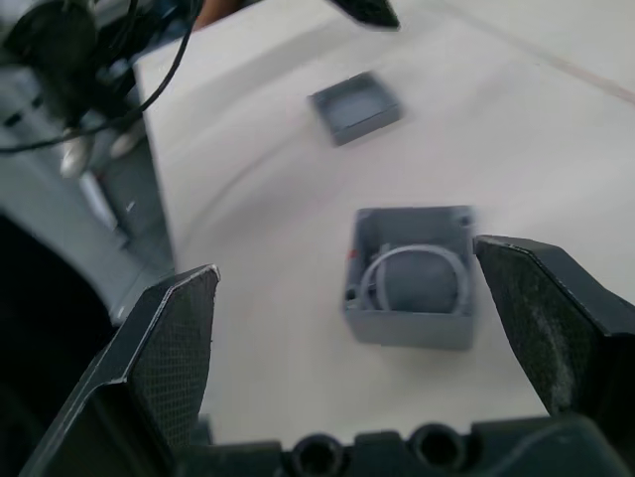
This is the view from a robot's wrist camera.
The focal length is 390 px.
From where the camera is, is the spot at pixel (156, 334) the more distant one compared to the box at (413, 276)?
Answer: No
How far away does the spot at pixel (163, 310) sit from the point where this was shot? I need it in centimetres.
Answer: 7.2 centimetres
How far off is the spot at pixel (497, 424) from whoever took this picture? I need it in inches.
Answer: 2.1 inches
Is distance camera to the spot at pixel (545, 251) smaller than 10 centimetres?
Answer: Yes
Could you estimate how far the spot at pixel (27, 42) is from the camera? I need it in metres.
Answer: 0.273 metres
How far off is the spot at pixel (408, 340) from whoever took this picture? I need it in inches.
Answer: 8.6 inches
